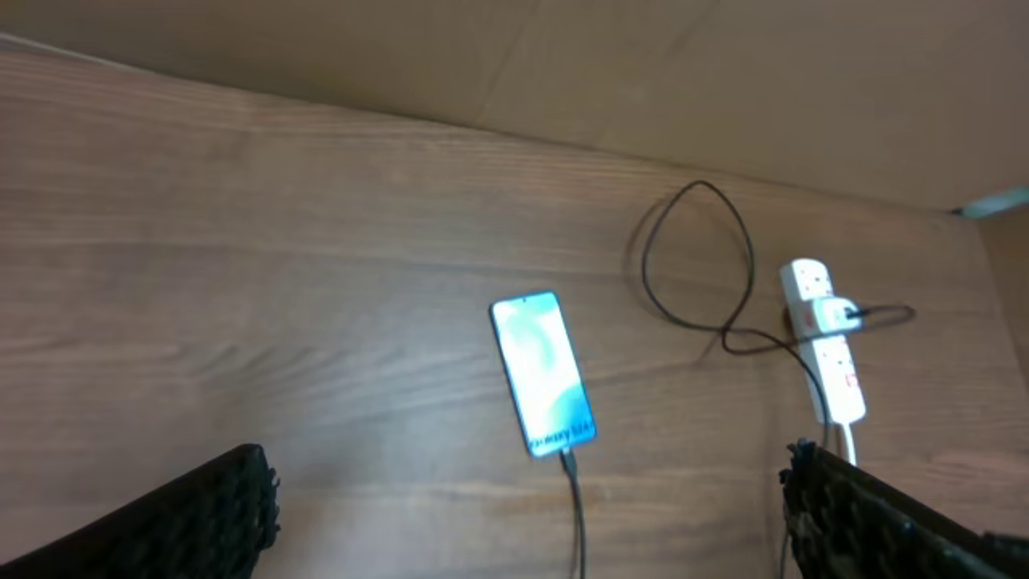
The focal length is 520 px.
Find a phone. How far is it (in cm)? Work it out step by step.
Position in the image: (549, 391)
Edge pixels: (522, 296), (564, 448)
Apparent span = sqrt((564 - 522)^2 + (448 - 296)^2) = 158 px
Physical span: about 15.7 cm
Distance = focal length * physical span / apparent span = 520 * 15.7 / 158 = 51.7 cm
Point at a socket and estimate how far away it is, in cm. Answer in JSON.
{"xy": [824, 353], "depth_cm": 64.2}
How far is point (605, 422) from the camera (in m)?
0.54
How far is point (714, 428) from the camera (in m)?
0.59
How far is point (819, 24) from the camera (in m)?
0.46
